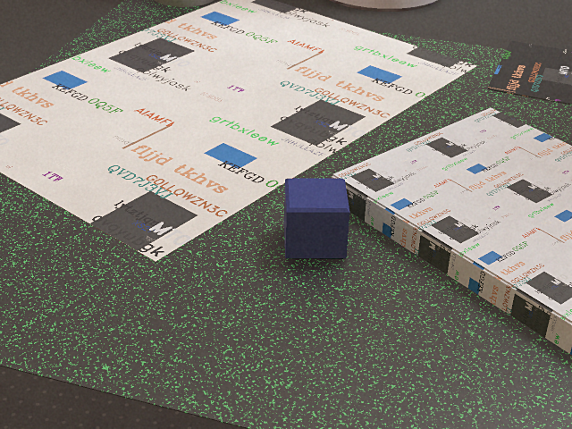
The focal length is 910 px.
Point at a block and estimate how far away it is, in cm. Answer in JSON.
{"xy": [315, 218], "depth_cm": 41.4}
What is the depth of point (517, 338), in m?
0.384
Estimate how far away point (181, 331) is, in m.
0.383
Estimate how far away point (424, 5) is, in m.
0.704
